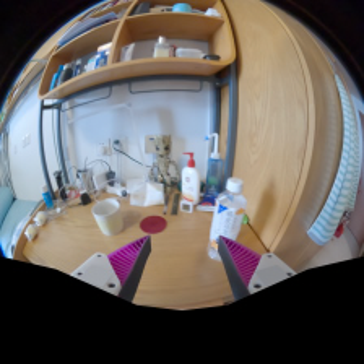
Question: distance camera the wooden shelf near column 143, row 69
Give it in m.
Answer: The wooden shelf near column 143, row 69 appears at a camera distance of 0.373 meters.

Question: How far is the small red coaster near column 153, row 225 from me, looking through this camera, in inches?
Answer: The small red coaster near column 153, row 225 sits 17.6 inches from the camera.

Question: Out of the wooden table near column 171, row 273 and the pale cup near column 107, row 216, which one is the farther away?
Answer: Between the wooden table near column 171, row 273 and the pale cup near column 107, row 216, the one lying at greater depth is the pale cup.

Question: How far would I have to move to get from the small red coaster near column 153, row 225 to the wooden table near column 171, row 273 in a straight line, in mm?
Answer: Measured point to point, the small red coaster near column 153, row 225 and the wooden table near column 171, row 273 are 190 millimeters apart.

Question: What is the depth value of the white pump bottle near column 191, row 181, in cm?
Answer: The range from the camera to the white pump bottle near column 191, row 181 is 48.7 centimeters.

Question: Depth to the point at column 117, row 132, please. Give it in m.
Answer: The point at column 117, row 132 lies at roughly 0.590 meters from the camera.

